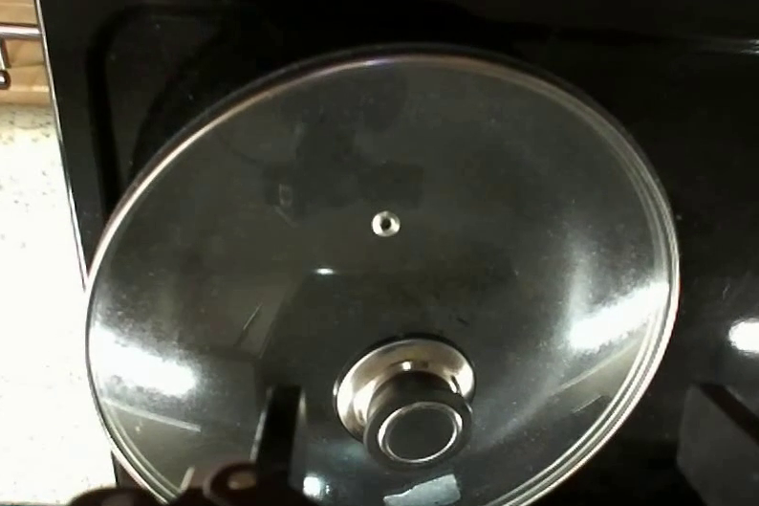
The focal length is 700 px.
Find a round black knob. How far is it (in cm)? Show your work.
Position in the image: (416, 431)
Edge pixels: (368, 408), (469, 428)
Span in the image = √((469 - 368)² + (428 - 408)²) = 103 px
True span ≈ 4.2 cm
Distance = focal length × true span / span in the image = 700 × 4.2 / 103 = 28.5 cm
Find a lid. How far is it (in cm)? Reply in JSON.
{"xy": [390, 247], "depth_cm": 27.0}
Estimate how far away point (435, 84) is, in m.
0.248
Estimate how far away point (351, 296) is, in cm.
27.8
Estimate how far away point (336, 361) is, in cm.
29.1
